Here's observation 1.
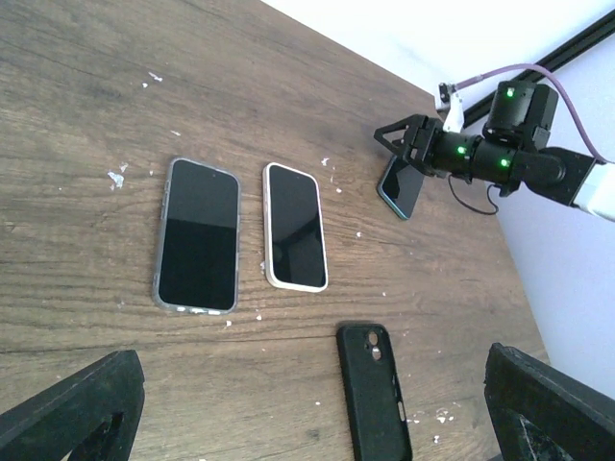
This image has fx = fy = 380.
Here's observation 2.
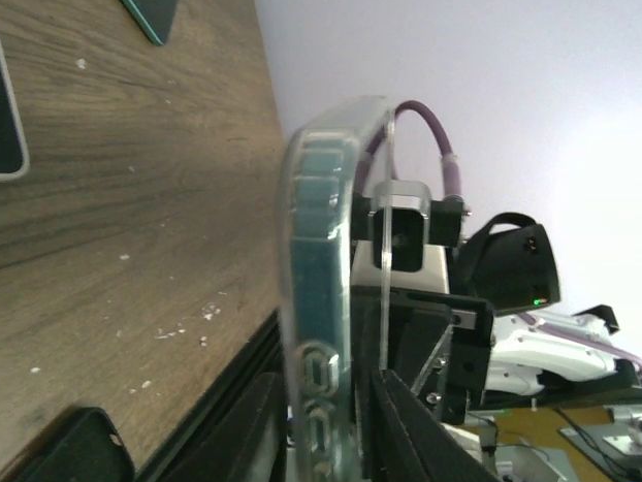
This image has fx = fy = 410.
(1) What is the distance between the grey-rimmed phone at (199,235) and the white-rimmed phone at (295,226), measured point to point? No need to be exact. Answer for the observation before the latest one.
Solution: about 116 millimetres
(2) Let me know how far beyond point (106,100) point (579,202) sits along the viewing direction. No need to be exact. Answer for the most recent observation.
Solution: about 386 millimetres
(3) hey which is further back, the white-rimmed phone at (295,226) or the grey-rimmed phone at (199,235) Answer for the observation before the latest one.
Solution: the white-rimmed phone
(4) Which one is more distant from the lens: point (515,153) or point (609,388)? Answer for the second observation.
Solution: point (515,153)
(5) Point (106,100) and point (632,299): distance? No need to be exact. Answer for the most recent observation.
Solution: about 886 millimetres
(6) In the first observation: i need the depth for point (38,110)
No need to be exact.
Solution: about 314 millimetres
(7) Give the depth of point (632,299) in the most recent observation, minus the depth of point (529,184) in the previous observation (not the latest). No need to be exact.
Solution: 293 millimetres
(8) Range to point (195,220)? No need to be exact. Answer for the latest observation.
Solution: about 433 millimetres
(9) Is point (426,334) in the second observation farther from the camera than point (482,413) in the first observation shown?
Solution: no
